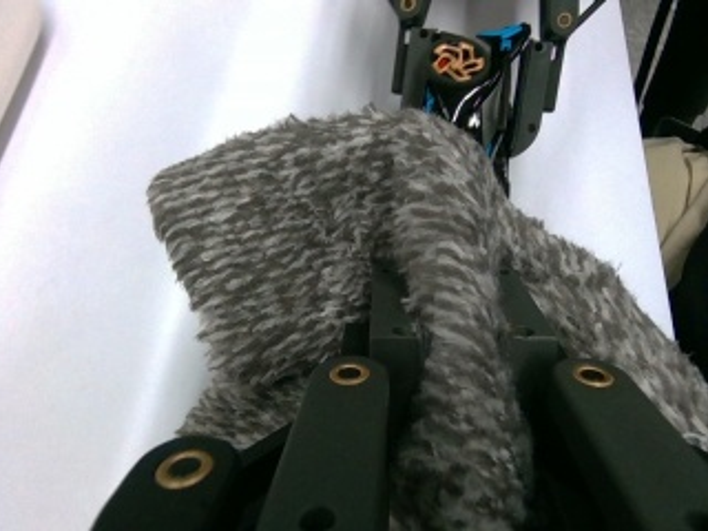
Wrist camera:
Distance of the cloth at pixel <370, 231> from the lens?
About 3.5 in from the camera.
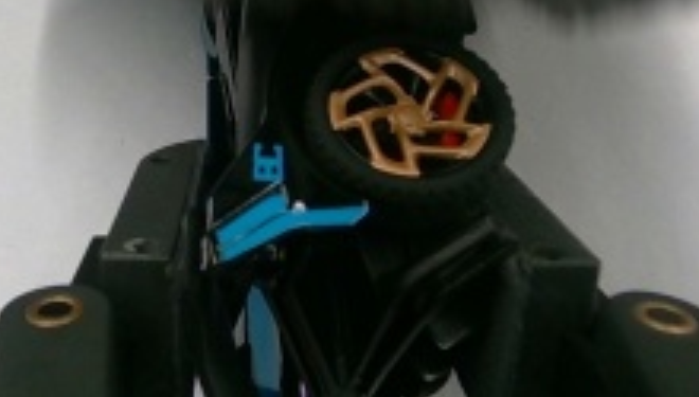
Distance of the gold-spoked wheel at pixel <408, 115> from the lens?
About 2.9 in from the camera.
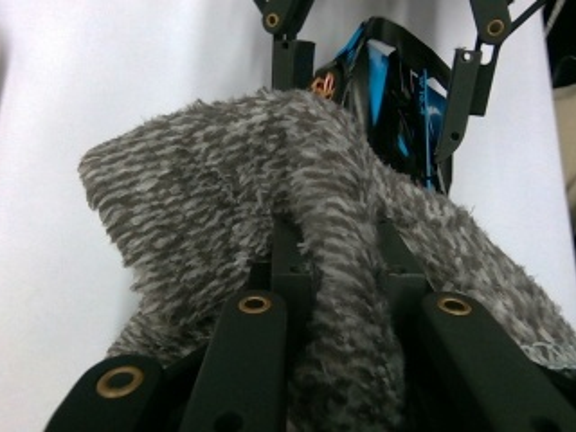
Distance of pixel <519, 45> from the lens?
About 7.9 in from the camera.
